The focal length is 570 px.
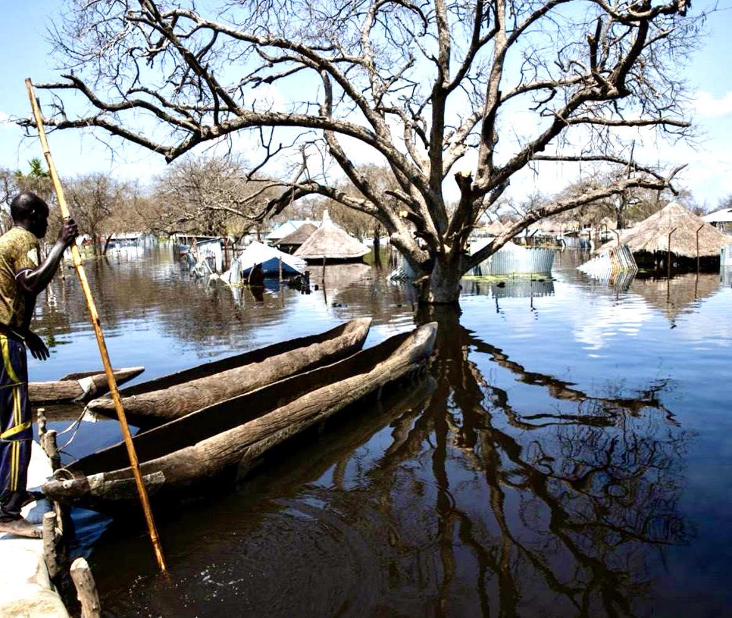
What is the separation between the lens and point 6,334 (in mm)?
4074

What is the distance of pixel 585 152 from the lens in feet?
51.4

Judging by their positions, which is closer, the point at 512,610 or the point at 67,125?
the point at 512,610

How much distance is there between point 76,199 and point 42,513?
69156 millimetres

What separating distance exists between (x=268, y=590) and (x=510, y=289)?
21.9m

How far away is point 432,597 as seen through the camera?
393cm

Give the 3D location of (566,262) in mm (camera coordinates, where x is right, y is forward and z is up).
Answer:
(15476, 44312, 3621)

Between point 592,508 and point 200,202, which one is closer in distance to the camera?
point 592,508

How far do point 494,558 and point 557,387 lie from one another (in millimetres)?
5036

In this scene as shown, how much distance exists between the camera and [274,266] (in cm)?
3372

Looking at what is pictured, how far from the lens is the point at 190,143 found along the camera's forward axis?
12391mm

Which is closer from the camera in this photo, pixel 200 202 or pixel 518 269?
pixel 518 269

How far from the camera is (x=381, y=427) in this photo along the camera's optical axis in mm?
7531

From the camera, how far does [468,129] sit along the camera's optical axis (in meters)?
18.5

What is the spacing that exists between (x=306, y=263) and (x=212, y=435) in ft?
116

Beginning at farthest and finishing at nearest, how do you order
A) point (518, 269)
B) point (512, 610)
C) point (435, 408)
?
point (518, 269) > point (435, 408) > point (512, 610)

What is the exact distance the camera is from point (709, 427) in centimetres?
690

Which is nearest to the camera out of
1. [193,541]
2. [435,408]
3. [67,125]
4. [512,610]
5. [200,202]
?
[512,610]

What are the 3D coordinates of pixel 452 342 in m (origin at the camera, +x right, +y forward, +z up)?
(1.99, 13.17, -0.78)

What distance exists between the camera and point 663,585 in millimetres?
3980

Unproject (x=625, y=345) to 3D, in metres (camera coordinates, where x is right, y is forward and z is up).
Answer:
(5.32, 11.76, -0.76)

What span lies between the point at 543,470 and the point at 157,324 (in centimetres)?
1335

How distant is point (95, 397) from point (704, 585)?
312 inches
